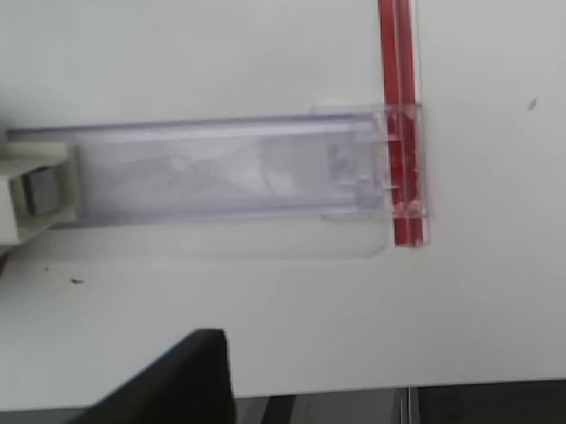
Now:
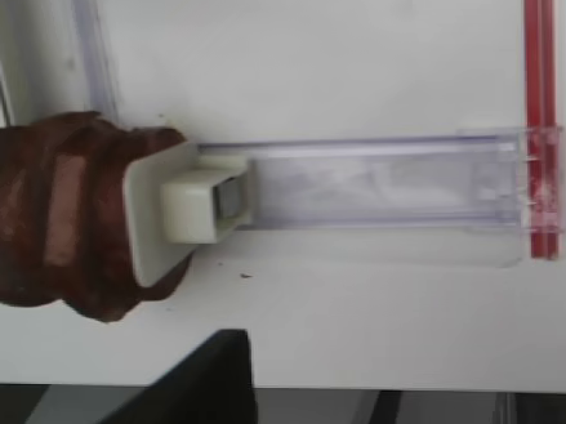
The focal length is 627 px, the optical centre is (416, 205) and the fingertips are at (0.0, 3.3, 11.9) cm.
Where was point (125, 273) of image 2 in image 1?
out of view
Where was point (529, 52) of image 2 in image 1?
[382, 24]
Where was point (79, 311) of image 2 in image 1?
out of view
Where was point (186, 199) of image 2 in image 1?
out of view
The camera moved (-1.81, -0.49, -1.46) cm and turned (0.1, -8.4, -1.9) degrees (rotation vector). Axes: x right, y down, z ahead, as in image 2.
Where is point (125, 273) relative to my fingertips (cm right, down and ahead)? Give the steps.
Match in image 1: out of view, so can't triangulate
Depth by eye ≈ 19.6 cm
Right of the camera = (x - centre x) · depth / focal length = (125 - 416) · 19.6 / 627 = -9.1 cm
Down from the camera = (y - centre y) · depth / focal length = (273 - 205) · 19.6 / 627 = 2.1 cm
From the fingertips = (right, down, depth) - fingertips = (-9.1, 2.1, 19.6) - (0.0, 3.3, 11.9) = (-9.1, -1.2, 7.7) cm
Between the fingers? no
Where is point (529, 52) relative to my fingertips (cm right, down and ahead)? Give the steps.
Match in image 1: (382, 24)
Lens distortion: small
Corrected for the turn = (382, 24) rotated by (-0.1, 8.4, 1.9) degrees = (480, 25)
Parallax in x = 480 - 529 = -49 px
Pixels from centre = 480 - 416 = 64 px
Depth = (focal length · move right - pixels from centre · move ahead) / parallax = (627 · (-1.81) - 64 · (-1.46)) / (-49) = (-1134.87 - (-93.44)) / (-49) = -1041.43 / (-49) = 21.3 cm
Right of the camera = (x - centre x) · depth / focal length = (529 - 416) · 21.3 / 627 = 3.8 cm
Down from the camera = (y - centre y) · depth / focal length = (52 - 205) · 21.3 / 627 = -5.2 cm
From the fingertips = (right, down, depth) - fingertips = (3.8, -5.2, 21.3) - (0.0, 3.3, 11.9) = (3.8, -8.5, 9.4) cm
Between the fingers? no
